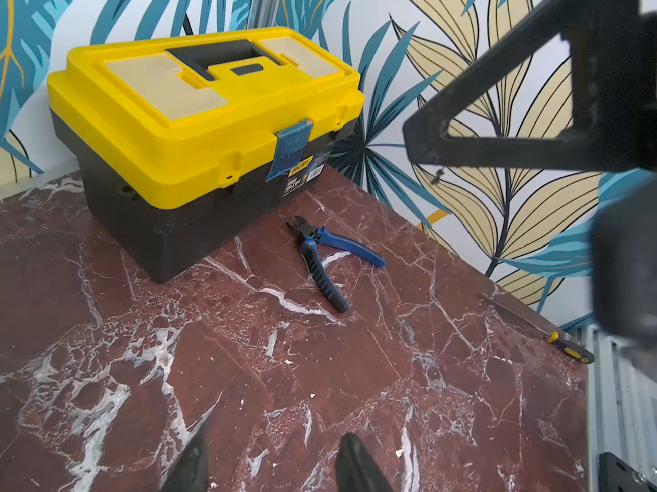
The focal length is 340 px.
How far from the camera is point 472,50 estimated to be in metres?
0.522

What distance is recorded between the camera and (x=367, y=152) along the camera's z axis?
0.666m

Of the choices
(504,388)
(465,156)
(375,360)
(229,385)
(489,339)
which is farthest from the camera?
(489,339)

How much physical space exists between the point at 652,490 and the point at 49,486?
62.9 cm

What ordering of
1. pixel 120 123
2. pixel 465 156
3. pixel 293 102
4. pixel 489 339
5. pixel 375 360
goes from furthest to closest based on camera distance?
pixel 489 339 → pixel 375 360 → pixel 293 102 → pixel 120 123 → pixel 465 156

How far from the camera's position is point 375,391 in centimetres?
39.0

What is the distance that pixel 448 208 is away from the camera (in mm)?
645

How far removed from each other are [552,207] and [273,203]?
0.420 meters

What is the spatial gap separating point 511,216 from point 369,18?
1.230 ft

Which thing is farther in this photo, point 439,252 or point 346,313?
point 439,252

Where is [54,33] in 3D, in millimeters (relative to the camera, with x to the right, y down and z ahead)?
(-316, -230, 349)

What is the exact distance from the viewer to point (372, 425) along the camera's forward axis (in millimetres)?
363

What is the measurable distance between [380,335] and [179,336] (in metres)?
0.247

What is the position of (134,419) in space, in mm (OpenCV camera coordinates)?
(-171, 144, 270)

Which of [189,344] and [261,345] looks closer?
[189,344]

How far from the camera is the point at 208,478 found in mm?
269

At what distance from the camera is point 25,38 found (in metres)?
0.325

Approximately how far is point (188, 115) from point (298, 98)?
13.7 centimetres

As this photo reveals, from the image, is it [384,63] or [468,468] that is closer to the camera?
[468,468]

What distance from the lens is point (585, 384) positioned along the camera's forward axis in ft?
1.770

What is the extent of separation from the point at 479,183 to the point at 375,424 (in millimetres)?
409

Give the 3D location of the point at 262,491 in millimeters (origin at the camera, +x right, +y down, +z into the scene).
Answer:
(-58, 199, 281)

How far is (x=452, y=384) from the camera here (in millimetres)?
442
